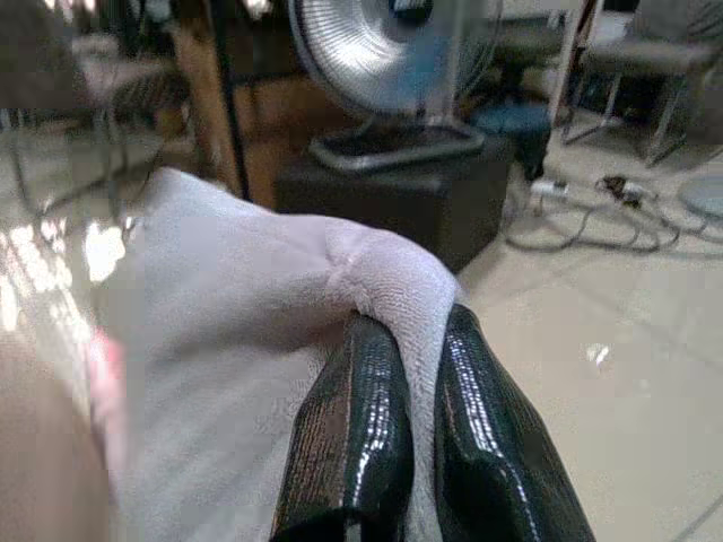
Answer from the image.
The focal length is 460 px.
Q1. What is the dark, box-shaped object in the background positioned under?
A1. The dark, box-shaped object is under an electric fan.

Q2. Tell me the distance from the viewpoint to the point at 236,339. [m] Reply in plain English.
A2. I'd say 0.119 metres.

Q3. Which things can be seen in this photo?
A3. Pale cloth, black gripper fingers, fan, dark box-like stand, chairs, cables, tiled floor.

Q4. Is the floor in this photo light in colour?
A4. Yes, the floor is light in colour.

Q5. What's the camera depth reading for the surface at 299,309? [m] Reply in plain English.
A5. About 0.102 metres.

